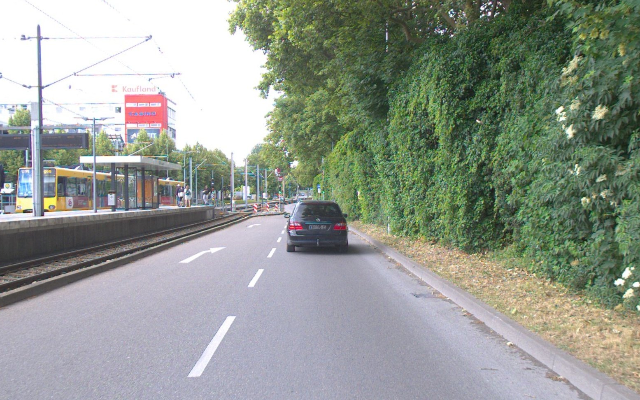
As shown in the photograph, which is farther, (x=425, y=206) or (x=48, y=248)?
(x=48, y=248)

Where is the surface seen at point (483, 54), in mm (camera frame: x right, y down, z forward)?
(3808, -3225, 15431)

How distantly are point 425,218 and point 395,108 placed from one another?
366 cm

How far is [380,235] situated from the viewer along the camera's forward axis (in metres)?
24.7

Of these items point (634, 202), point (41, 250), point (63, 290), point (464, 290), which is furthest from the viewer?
point (41, 250)

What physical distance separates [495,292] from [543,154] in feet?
6.81

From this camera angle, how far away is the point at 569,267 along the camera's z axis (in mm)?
9092

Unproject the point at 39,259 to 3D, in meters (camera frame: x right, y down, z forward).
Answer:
(-8.02, 1.63, 19.09)

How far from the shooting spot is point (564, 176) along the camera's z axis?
8.56 metres

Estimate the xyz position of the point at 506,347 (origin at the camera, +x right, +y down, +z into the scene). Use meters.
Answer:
(1.97, 1.48, 6.99)

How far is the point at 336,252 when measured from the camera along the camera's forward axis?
19.5 meters

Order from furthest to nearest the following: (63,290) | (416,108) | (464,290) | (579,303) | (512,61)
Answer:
(416,108) → (512,61) → (63,290) → (464,290) → (579,303)

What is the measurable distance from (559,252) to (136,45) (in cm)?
1887

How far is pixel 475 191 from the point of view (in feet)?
48.3

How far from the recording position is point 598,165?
23.9 ft

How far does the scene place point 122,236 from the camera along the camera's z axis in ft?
96.4

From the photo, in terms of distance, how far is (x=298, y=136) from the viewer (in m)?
57.5

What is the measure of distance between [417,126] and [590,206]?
9488 mm

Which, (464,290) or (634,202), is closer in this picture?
(634,202)

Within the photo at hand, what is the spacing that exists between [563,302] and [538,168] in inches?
71.5

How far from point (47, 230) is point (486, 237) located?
45.2ft

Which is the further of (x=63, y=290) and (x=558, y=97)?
(x=63, y=290)

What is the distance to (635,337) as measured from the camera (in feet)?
20.7
